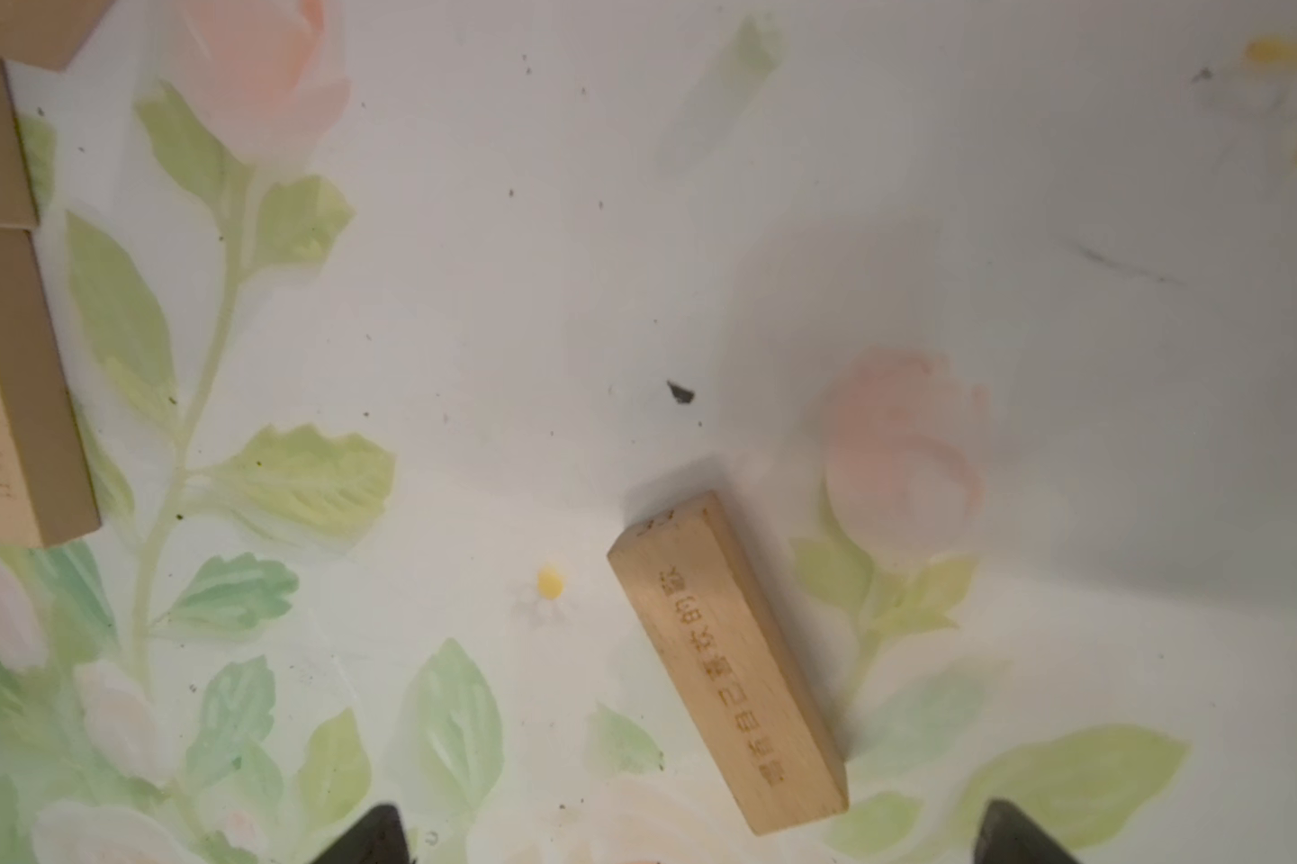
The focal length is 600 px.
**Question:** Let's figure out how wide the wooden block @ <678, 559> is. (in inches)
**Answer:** About 1.1 in across.

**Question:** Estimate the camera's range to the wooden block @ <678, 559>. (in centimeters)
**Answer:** Close to 13.6 cm.

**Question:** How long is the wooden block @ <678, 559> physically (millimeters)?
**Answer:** Roughly 80 mm.

